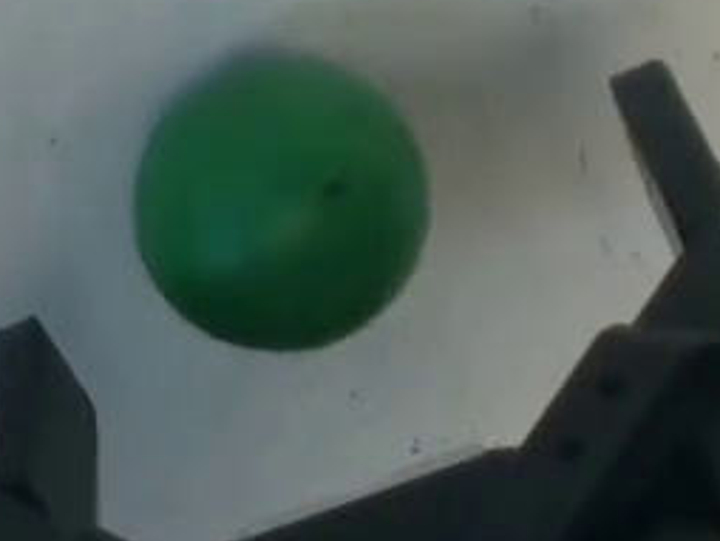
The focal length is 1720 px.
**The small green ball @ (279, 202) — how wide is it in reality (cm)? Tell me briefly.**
Just about 4.3 cm.

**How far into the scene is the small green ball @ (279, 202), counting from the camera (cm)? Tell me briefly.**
About 23.8 cm from the camera.

